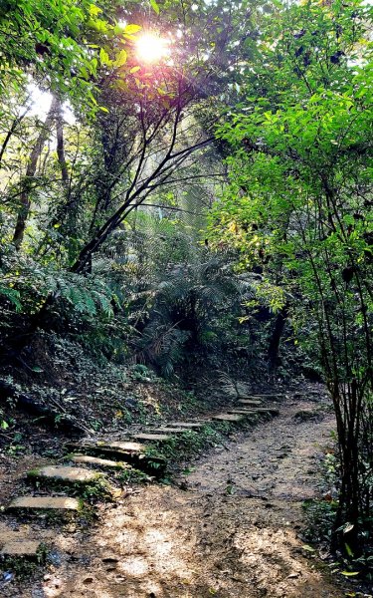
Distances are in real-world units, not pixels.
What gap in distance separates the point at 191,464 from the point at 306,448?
1832mm

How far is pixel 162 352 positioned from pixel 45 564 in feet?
19.3

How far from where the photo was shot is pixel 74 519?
288cm

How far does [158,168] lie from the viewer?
5750mm

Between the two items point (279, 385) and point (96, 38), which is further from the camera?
point (279, 385)

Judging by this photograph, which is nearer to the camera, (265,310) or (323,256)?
(323,256)

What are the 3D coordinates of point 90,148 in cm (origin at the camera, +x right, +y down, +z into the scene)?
(-148, -230, 648)

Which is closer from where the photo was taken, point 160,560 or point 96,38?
point 160,560

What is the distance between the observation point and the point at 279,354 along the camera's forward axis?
469 inches

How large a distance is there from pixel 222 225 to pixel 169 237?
5.31 metres

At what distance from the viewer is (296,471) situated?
459 cm

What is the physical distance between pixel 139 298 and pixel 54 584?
6.66 meters

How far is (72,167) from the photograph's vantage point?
594 cm

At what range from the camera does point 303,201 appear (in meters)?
2.79

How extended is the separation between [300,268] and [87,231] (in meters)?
3.81

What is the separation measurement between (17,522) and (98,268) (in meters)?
6.03

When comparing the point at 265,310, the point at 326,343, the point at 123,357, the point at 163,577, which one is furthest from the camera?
the point at 265,310

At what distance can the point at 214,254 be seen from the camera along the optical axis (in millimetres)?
9461

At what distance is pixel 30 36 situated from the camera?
9.02ft

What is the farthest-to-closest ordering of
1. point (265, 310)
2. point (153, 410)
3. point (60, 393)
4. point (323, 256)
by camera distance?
point (265, 310), point (153, 410), point (60, 393), point (323, 256)

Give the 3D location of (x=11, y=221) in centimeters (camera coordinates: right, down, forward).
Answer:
(-215, -95, 521)

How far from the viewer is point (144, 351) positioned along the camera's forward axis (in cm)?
818

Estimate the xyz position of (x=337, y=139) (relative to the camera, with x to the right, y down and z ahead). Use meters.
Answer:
(0.85, -0.90, 2.39)
